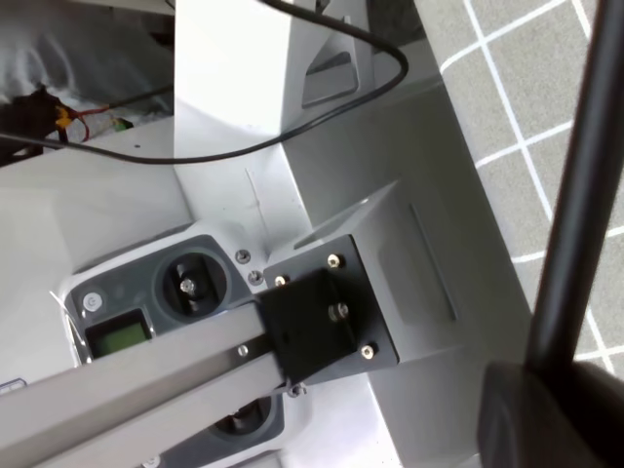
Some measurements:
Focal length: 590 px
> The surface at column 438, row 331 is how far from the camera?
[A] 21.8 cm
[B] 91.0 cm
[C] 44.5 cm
C
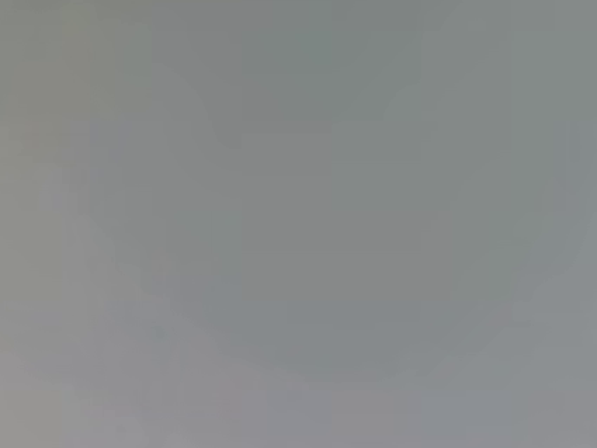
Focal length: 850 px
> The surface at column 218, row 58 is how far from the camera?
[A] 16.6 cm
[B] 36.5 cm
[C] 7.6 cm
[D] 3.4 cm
B
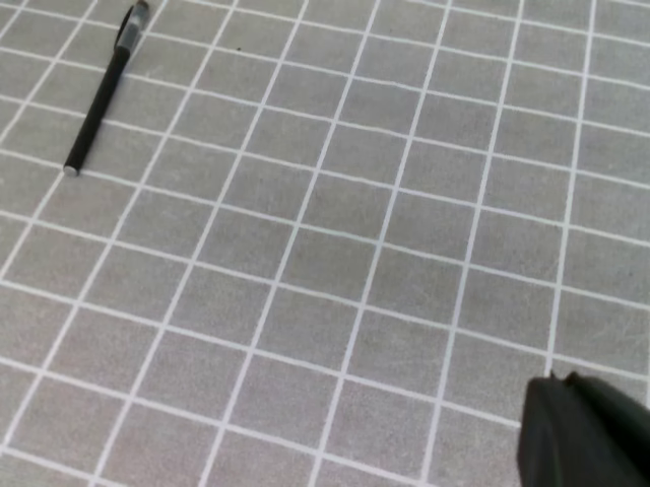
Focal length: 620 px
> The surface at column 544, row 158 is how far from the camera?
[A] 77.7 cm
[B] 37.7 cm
B
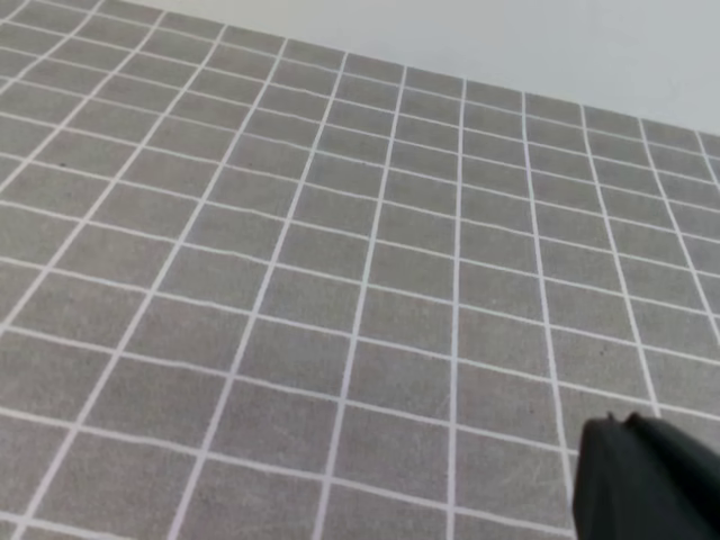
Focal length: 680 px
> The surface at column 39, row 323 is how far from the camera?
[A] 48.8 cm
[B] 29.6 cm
B
